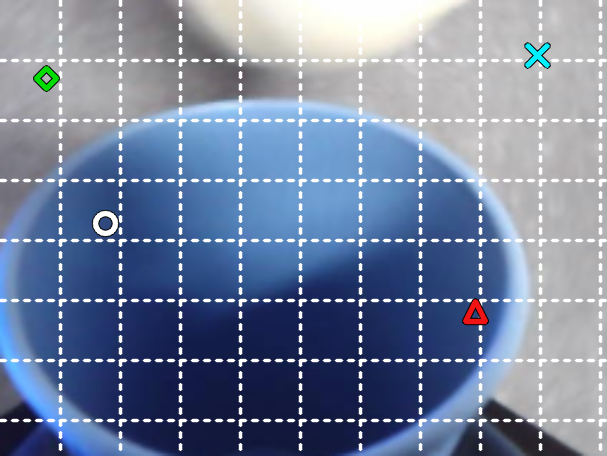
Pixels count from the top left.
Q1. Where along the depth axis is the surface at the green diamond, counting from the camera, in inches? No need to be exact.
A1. 7 inches

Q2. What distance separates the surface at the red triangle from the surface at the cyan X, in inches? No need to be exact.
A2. 10 inches

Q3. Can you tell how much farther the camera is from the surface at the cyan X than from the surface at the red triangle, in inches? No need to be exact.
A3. 9 inches

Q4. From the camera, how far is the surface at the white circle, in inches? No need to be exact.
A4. 4 inches

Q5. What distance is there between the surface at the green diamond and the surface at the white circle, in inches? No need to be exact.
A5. 3 inches

